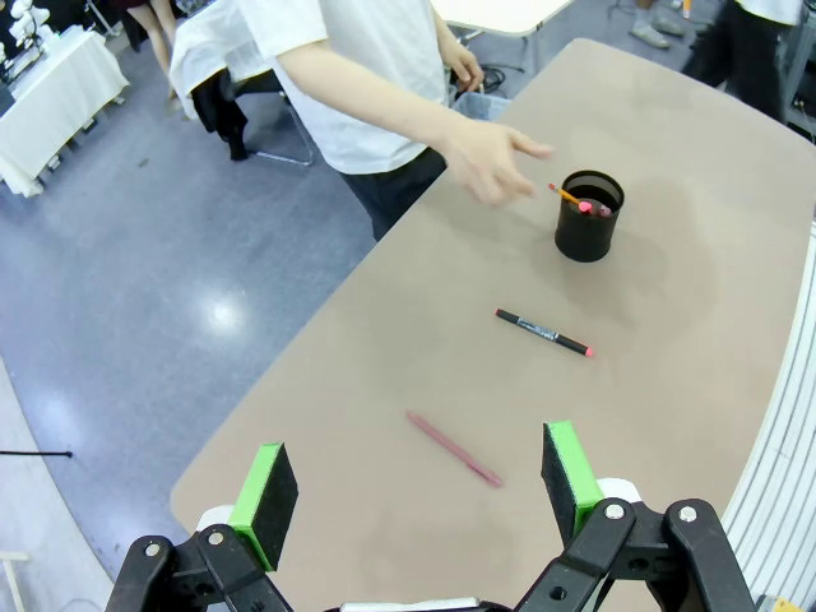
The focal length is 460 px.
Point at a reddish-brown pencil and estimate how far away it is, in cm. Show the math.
Position in the image: (453, 450)
Edge pixels: (407, 411), (501, 486)
Apparent span = √((501 - 407)² + (486 - 411)²) = 120 px
Real span ≈ 14.5 cm
Depth = focal length × real span / apparent span = 460 × 14.5 / 120 = 55.6 cm
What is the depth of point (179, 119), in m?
2.70
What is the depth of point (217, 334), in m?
1.80
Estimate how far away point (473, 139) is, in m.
0.52
